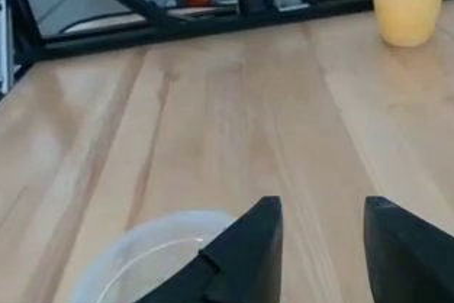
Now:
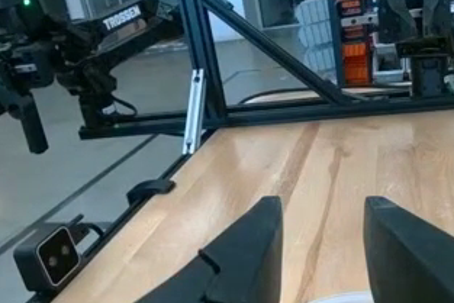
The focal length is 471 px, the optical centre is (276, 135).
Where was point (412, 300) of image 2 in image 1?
on the gripper
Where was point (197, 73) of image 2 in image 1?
out of view
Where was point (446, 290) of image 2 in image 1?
on the gripper
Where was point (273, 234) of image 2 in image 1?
on the gripper
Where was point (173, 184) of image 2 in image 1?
out of view
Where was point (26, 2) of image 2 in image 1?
out of view
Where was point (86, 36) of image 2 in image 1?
out of view
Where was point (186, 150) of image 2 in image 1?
out of view
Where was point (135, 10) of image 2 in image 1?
out of view
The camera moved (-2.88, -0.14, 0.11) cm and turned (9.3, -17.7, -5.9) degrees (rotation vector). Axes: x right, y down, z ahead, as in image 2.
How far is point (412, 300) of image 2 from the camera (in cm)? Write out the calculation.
Same point in image 1: it moves with the camera, so can't triangulate
Estimated depth ≈ 7.7 cm
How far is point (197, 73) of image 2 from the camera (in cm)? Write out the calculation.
Same point in image 1: out of view, so can't triangulate
Estimated depth ≈ 78.8 cm
